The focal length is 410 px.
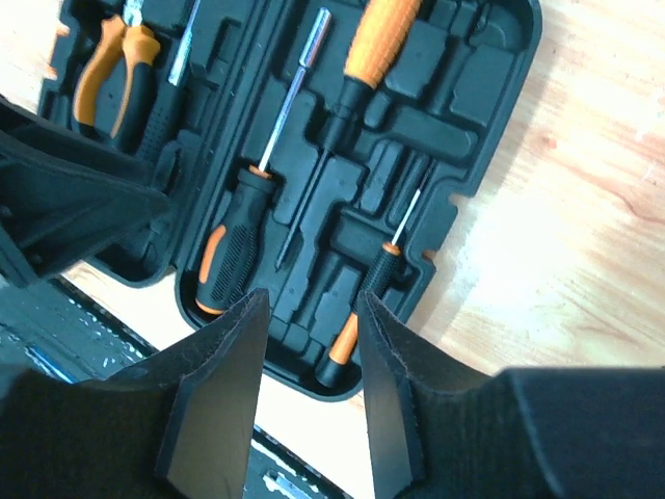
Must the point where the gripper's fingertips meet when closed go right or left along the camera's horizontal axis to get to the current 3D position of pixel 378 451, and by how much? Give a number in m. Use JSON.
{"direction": "right", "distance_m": 0.018}

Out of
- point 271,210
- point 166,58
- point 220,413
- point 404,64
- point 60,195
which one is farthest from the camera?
point 166,58

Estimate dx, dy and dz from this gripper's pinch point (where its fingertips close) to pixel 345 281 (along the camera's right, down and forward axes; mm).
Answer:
(16, 1, 91)

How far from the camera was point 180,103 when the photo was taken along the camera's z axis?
274mm

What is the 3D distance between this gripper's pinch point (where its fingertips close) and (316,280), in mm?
99

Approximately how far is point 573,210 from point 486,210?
46 mm

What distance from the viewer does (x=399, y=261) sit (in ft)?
0.75

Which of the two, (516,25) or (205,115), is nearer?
(516,25)

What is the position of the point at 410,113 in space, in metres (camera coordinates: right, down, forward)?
(0.047, -0.077, 0.233)

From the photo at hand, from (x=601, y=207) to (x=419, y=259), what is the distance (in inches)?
4.12

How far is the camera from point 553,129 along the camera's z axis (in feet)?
0.73

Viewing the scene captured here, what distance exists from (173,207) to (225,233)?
0.171 feet

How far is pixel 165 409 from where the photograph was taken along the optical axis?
0.06m

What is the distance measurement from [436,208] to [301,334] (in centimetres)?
12.0

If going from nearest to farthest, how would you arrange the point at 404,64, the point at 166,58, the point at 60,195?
1. the point at 60,195
2. the point at 404,64
3. the point at 166,58

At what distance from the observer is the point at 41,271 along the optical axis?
0.20 metres

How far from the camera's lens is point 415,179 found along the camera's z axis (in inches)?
8.76

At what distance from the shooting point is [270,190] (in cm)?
24.9

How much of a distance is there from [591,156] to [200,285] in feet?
0.80

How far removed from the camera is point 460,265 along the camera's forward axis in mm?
245

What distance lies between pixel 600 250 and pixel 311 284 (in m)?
0.17

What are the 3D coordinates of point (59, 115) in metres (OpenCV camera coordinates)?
(-0.197, -0.096, 0.292)

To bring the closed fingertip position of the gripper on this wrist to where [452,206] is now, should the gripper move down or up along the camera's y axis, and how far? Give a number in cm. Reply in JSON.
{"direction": "up", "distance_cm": 4.1}

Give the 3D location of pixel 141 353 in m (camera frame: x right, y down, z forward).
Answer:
(-0.151, 0.086, 0.323)

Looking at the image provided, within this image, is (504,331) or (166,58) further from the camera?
(166,58)

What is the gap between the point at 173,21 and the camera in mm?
260

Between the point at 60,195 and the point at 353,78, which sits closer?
the point at 60,195
